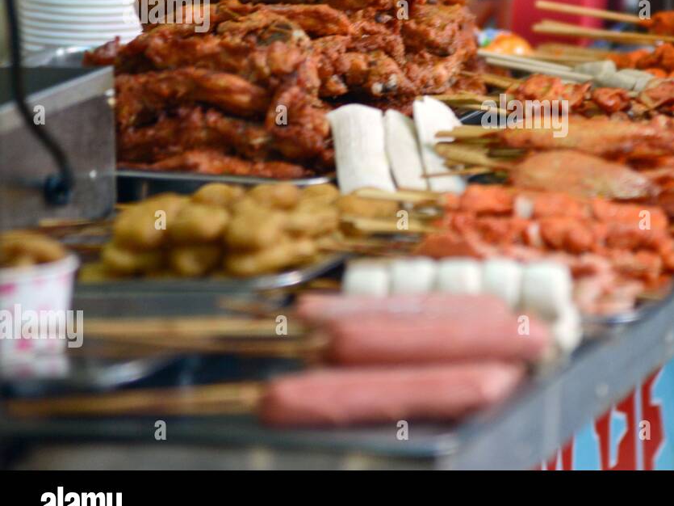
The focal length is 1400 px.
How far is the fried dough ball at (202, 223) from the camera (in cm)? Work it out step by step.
Edge pixels: (168, 223), (228, 223)
True span ≈ 8.8 cm
Span in the image = 228 - 168 = 60 px
Distance = focal length · true span / span in the image = 1400 · 8.8 / 60 = 205.3 cm
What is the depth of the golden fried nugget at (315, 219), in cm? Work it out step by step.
Edge pixels: (287, 218), (338, 223)
True span ≈ 8.0 cm
Span in the image = √((338 - 287)² + (223 - 218)²) = 51 px
Distance = focal length · true span / span in the image = 1400 · 8.0 / 51 = 219.6 cm
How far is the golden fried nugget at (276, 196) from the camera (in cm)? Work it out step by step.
Edge pixels: (247, 194), (300, 194)
True span ≈ 8.5 cm
Span in the image = 300 - 247 = 53 px
Distance = focal length · true span / span in the image = 1400 · 8.5 / 53 = 224.5 cm
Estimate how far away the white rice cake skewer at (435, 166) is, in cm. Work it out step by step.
Edge pixels: (431, 96), (452, 192)
True span ≈ 17.8 cm
Span in the image = √((452 - 431)² + (192 - 96)²) = 98 px
Distance = focal length · true span / span in the image = 1400 · 17.8 / 98 = 254.3 cm
